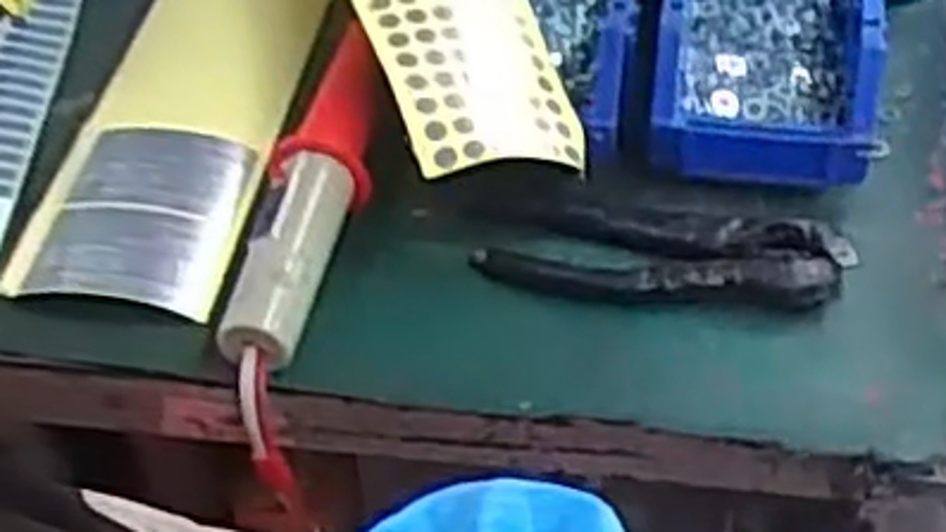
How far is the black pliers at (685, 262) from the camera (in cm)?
62.7
